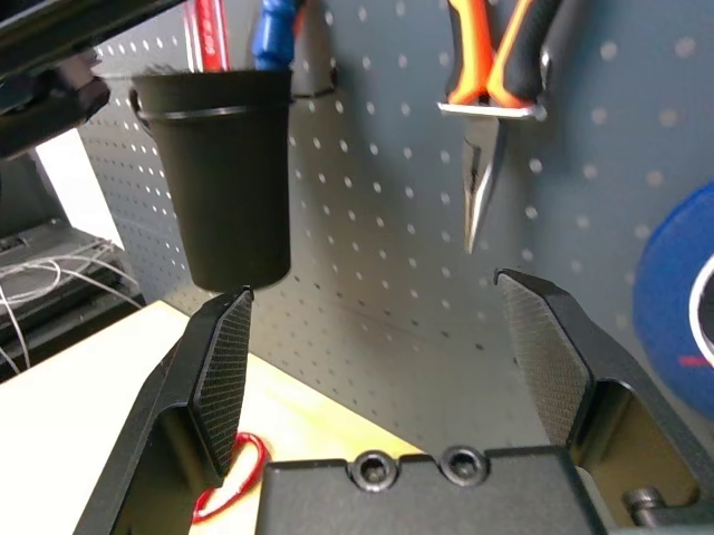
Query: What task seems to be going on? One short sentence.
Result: The open gripper seems to be approaching a pegboard of tools, perhaps to pick one up or put one away.
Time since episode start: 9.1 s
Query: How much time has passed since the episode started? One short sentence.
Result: 9.1 seconds have passed since the episode started.
Query: Can you tell how far point column 696, row 366 is from the camera?
Result: Seen from the camera, point column 696, row 366 lies at a depth of 20.4 cm.
Query: What's the range from the camera to the black cup at pixel column 229, row 167?
Result: The black cup at pixel column 229, row 167 has a depth from the camera of 23.0 cm.
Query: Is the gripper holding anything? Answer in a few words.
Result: No, it's empty.
Query: point column 659, row 126 further from lens than the spot at pixel column 277, row 26
Reply YES or NO.
Result: NO
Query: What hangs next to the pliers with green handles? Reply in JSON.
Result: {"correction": "The pliers' handles are orange and black, not green.", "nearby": "a blue roll, to the right"}
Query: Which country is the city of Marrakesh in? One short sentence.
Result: Marrakesh is in Morocco.
